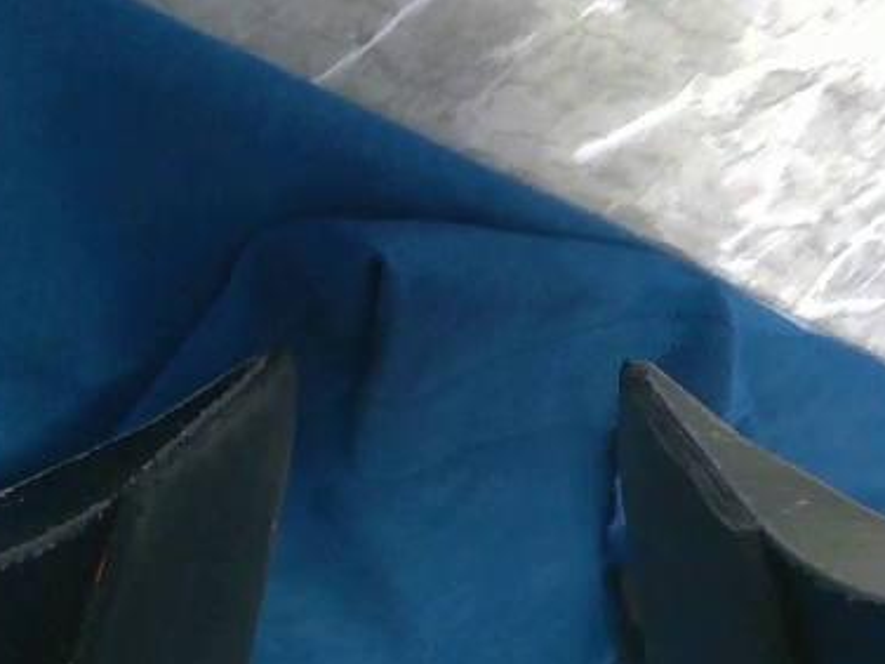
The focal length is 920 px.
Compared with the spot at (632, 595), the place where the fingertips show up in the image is higher.
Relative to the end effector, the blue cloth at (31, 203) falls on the left.
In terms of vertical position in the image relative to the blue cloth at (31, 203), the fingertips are further down.
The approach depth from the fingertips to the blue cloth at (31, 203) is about 0.3 in.
